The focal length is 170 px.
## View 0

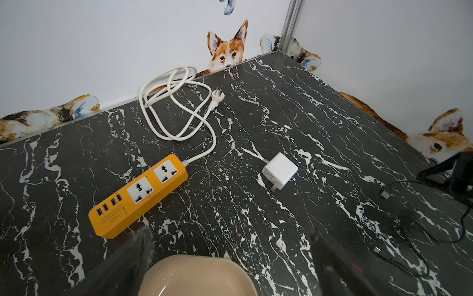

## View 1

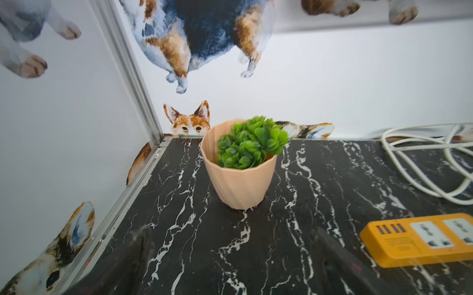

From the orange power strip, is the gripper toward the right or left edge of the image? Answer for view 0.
right
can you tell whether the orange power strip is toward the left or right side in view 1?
right
